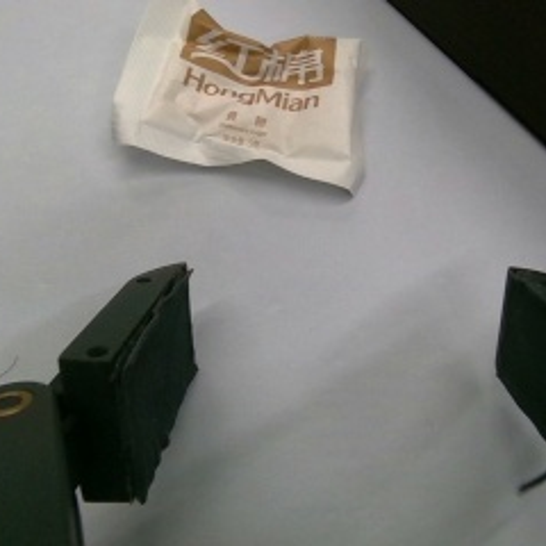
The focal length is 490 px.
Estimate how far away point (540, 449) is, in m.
0.10
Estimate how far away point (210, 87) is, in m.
0.13
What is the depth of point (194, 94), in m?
0.13
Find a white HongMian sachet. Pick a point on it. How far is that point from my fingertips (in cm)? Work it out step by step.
Where the fingertips would meet: pixel (347, 301), depth ~ 11.2 cm
White HongMian sachet: pixel (246, 94), depth ~ 13.3 cm
Forward = object depth - fingertip depth = 13.3 - 11.2 = 2.1 cm
Right of the fingertips ~ -2.5 cm
Down from the fingertips ~ -5.5 cm
Straight-line distance = sqrt(forward**2 + right**2 + down**2) = sqrt(2.1**2 + (-2.5)**2 + (-5.5)**2) = 6.4 cm
